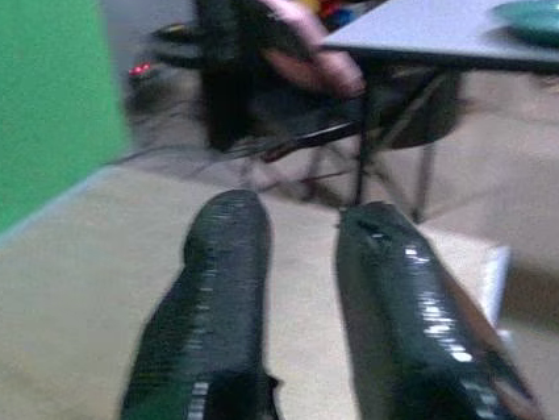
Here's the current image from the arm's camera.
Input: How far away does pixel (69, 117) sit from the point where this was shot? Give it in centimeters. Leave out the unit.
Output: 46.0
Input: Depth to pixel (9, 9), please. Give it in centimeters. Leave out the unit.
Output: 39.1
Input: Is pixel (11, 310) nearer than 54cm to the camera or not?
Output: yes
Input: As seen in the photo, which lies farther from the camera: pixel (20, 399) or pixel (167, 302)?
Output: pixel (20, 399)
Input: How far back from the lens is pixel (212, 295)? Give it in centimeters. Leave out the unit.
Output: 6.8
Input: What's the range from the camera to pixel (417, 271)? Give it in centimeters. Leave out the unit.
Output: 7.2
